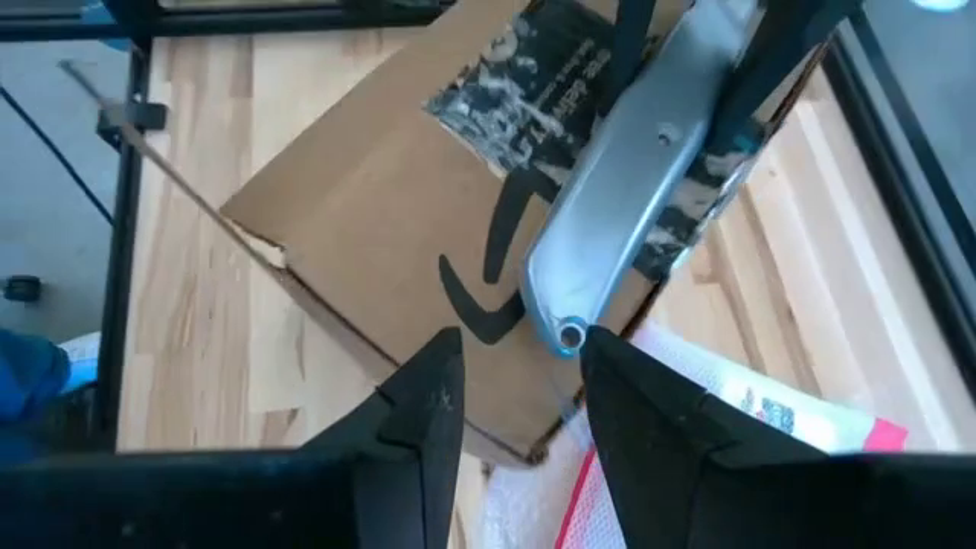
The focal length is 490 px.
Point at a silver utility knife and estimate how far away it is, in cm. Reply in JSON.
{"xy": [645, 144], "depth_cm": 14.3}
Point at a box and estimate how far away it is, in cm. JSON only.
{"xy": [398, 200], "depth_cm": 15.7}
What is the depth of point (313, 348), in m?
0.408
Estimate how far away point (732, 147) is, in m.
0.159
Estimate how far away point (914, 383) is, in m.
0.440
